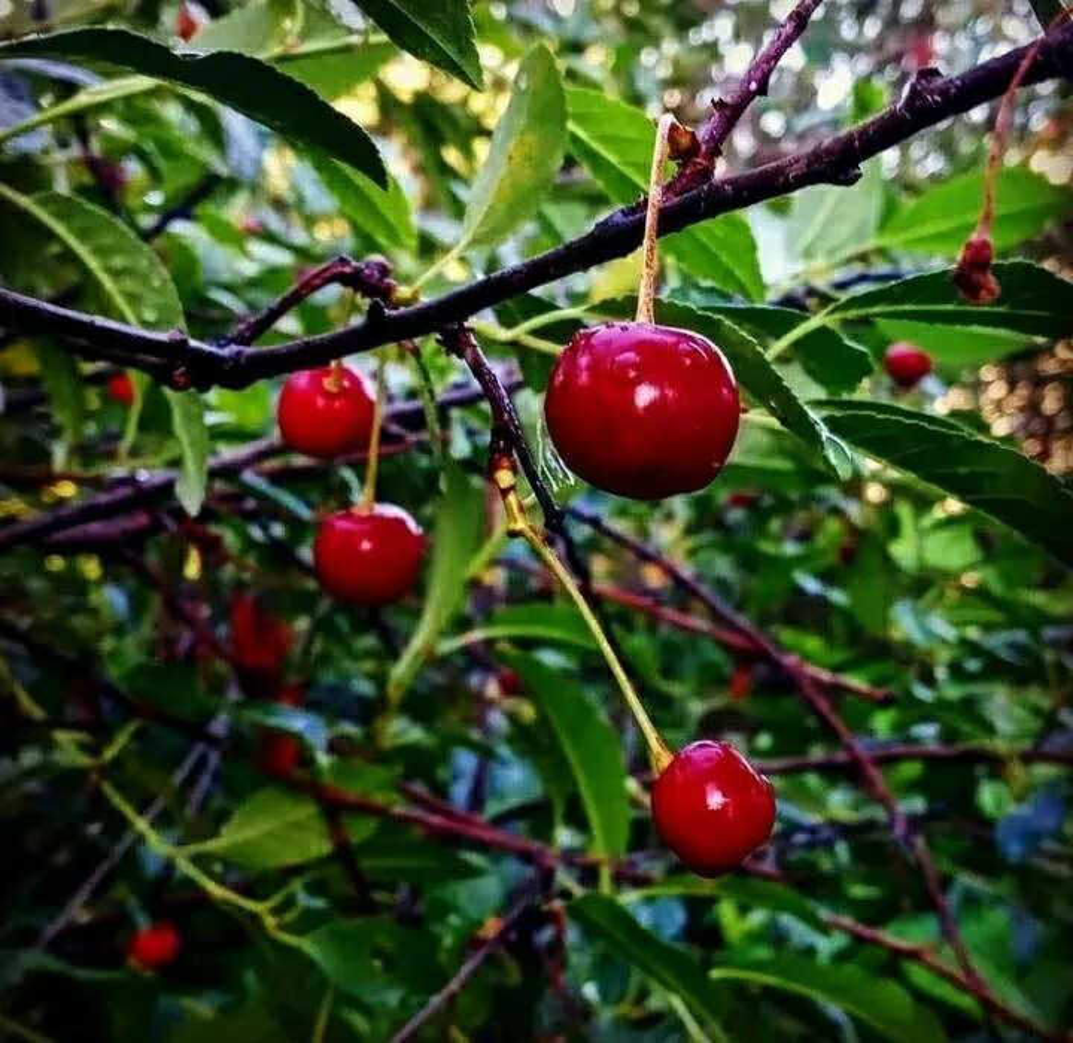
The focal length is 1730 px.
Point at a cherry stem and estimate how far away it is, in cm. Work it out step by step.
Pixel: (581, 605)
Opposite edges: (495, 468), (668, 763)
Apparent size = √((668 − 495)² + (763 − 468)²) = 342 px
True size ≈ 3.4 cm
Distance = focal length × true size / apparent size = 1730 × 3.4 / 342 = 17.2 cm
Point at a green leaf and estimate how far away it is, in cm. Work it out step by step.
Pixel: (748, 373)
Opposite edges: (623, 298), (850, 456)
Apparent size = √((850 − 623)² + (456 − 298)²) = 277 px
True size ≈ 2.8 cm
Distance = focal length × true size / apparent size = 1730 × 2.8 / 277 = 17.5 cm
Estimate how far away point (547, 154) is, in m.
0.21
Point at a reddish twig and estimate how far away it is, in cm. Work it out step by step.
Pixel: (315, 282)
Opposite edges: (227, 338), (388, 264)
Apparent size = √((388 − 227)² + (338 − 264)²) = 177 px
True size ≈ 1.9 cm
Distance = focal length × true size / apparent size = 1730 × 1.9 / 177 = 18.6 cm
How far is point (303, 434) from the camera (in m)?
0.24
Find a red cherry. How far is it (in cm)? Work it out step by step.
Pixel: (643, 409)
Opposite edges: (549, 385), (736, 434)
Apparent size = √((736 − 549)² + (434 − 385)²) = 193 px
True size ≈ 1.8 cm
Distance = focal length × true size / apparent size = 1730 × 1.8 / 193 = 16.1 cm
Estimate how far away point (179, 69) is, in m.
0.17
